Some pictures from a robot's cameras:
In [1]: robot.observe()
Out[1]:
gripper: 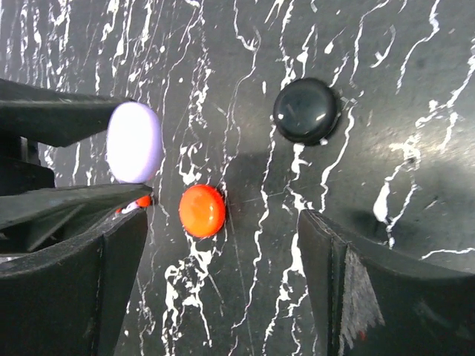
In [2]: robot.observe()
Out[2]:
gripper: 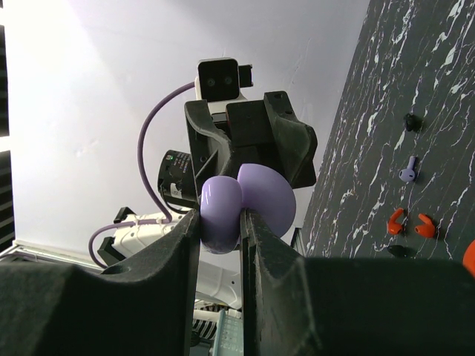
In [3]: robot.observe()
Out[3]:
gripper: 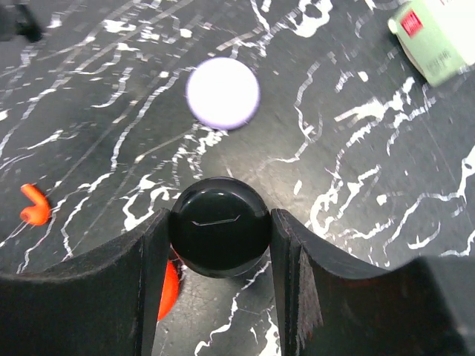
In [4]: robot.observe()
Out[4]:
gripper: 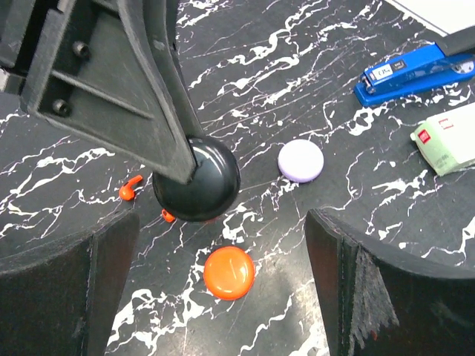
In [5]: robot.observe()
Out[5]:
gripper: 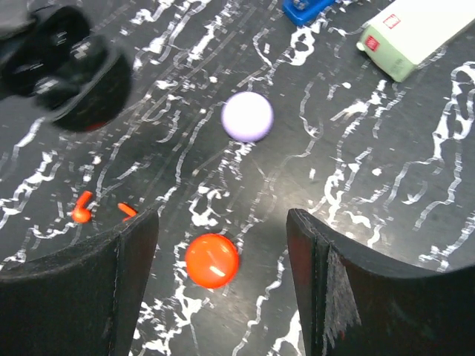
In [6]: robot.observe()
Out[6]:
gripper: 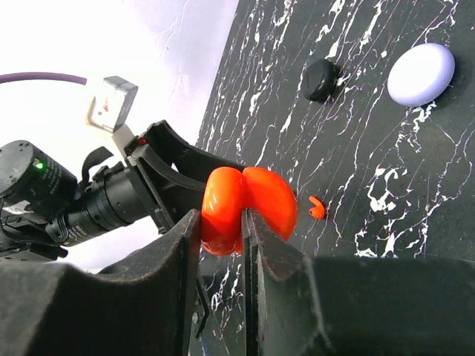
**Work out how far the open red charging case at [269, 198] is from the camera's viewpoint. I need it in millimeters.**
153 mm

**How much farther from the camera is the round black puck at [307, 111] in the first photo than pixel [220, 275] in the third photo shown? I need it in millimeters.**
69 mm

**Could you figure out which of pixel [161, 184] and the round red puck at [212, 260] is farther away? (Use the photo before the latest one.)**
pixel [161, 184]

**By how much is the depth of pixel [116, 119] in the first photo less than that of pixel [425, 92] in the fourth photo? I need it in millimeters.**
196 mm

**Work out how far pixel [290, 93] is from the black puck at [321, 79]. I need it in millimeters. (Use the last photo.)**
88 mm

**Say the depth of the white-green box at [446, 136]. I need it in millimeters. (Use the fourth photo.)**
291 mm

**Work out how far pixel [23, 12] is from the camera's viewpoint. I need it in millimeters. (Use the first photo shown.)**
523 mm

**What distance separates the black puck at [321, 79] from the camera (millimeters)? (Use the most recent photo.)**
332 mm

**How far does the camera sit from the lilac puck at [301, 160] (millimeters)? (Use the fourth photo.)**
314 mm

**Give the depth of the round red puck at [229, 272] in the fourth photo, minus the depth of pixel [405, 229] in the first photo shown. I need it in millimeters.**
81 mm

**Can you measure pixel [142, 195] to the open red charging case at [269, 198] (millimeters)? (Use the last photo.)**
146 mm

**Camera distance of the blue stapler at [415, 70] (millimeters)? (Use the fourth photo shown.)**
326 mm

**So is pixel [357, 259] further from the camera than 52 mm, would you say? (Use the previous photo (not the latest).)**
yes

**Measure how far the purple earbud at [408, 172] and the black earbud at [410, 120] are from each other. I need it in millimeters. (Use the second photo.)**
69 mm

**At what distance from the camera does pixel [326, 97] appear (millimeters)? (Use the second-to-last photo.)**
290 mm

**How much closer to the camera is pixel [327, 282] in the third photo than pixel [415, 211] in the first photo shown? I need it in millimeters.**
122 mm

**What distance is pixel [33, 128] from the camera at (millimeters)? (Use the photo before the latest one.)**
334 mm

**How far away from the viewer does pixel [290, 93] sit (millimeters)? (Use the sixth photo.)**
417 mm

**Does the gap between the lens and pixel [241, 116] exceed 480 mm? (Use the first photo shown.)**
no

